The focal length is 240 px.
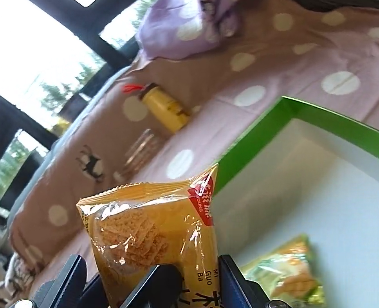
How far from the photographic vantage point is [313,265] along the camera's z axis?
0.605 feet

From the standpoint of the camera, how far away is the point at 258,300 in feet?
0.248

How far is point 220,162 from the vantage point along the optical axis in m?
0.276

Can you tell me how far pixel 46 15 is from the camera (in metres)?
0.975

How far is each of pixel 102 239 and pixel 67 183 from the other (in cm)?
61.0

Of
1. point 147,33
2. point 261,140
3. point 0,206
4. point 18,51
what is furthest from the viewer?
point 0,206

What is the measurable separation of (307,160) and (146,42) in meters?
0.507

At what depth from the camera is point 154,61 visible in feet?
1.971

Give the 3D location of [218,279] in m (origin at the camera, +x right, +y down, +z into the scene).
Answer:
(0.015, 0.056, 0.100)

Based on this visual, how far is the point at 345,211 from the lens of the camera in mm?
197

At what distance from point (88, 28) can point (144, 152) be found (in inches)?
35.00

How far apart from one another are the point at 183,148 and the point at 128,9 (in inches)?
41.65

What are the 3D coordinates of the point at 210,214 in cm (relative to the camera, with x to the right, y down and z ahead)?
(1.0, 2.7, 10.7)

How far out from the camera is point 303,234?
0.199m

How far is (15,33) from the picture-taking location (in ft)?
3.100

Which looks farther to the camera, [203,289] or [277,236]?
[277,236]
